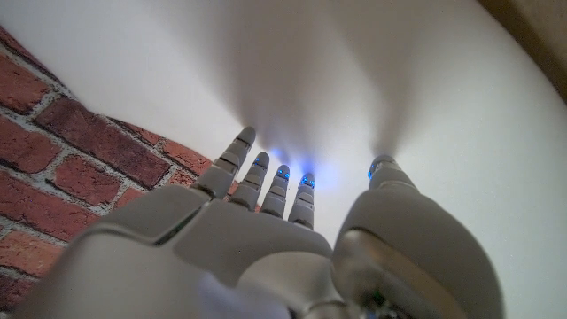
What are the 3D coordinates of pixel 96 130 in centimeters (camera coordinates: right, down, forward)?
(-31.9, -5.5, 32.9)

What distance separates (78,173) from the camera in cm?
32.9

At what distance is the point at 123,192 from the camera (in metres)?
0.356

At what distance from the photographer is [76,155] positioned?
325 millimetres

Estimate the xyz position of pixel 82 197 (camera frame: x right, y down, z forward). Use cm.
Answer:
(-34.9, 4.8, 33.6)

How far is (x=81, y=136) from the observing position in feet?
1.062

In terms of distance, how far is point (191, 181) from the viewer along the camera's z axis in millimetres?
395

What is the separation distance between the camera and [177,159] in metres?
0.379

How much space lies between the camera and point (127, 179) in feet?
1.164

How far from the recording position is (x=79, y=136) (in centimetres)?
32.2

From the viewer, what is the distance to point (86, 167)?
33.1 centimetres

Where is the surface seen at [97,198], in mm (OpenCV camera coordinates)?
(-330, 50, 344)
